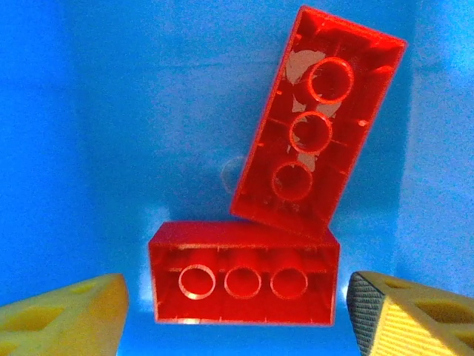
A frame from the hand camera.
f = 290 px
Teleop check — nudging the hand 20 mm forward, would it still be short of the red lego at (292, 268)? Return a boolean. False
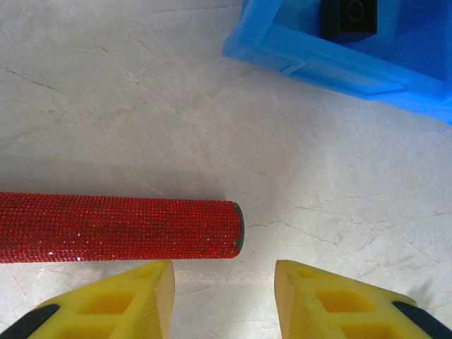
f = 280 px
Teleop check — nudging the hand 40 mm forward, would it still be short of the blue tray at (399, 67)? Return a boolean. True
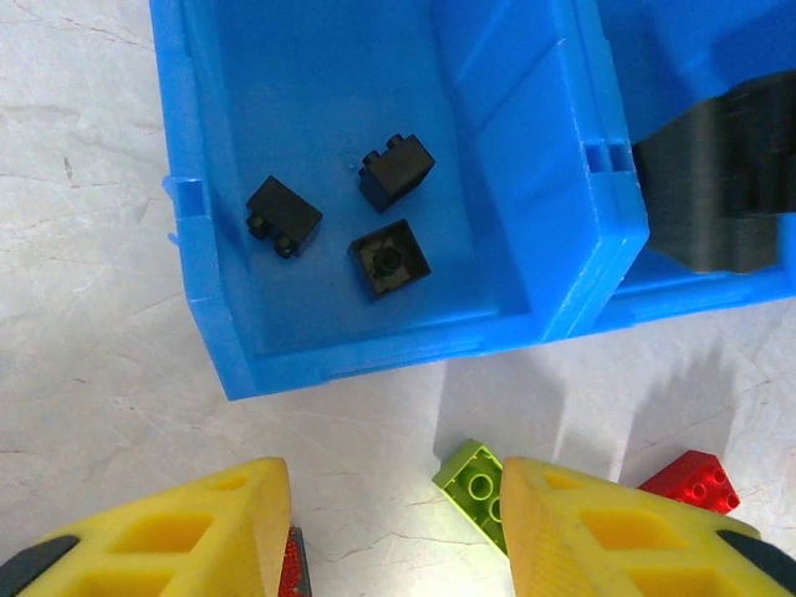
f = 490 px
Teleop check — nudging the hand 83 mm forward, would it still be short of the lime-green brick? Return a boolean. True
